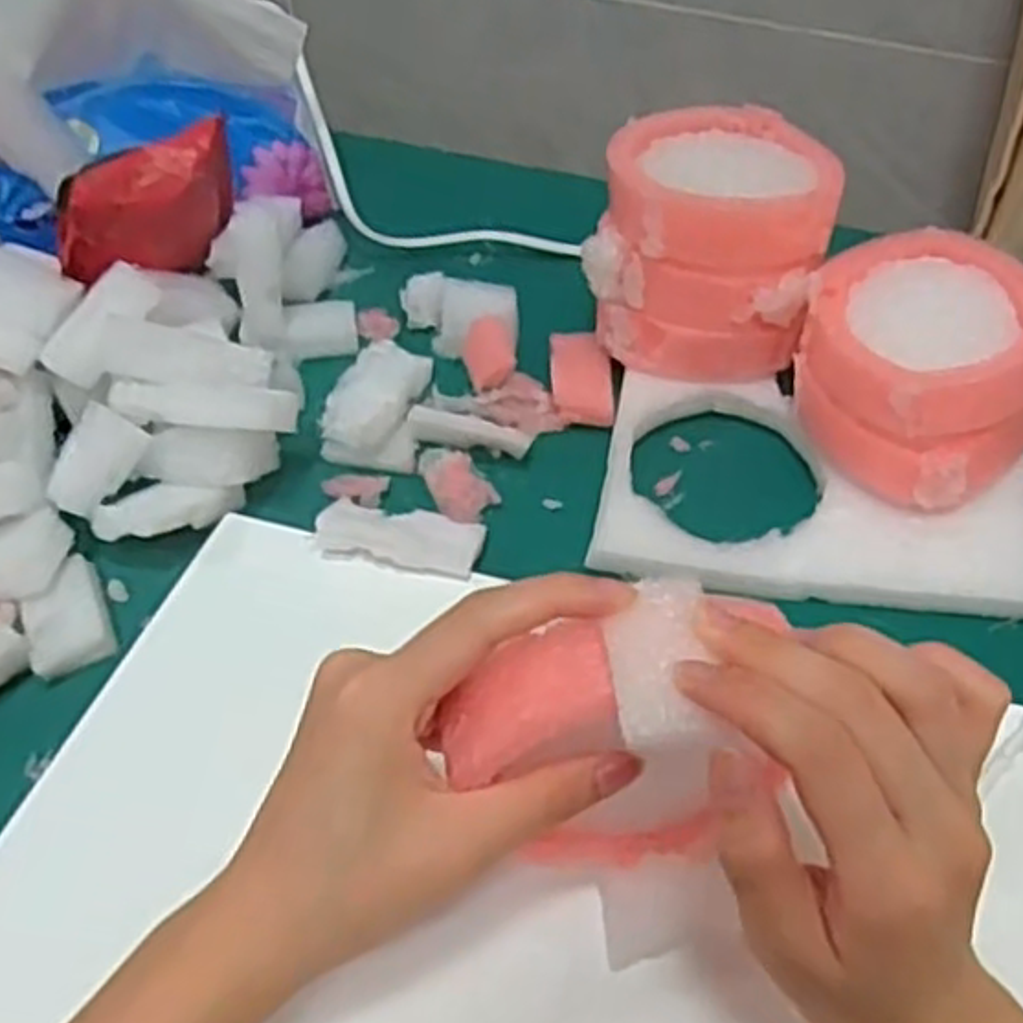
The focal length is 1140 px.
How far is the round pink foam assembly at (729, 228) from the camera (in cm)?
50.6
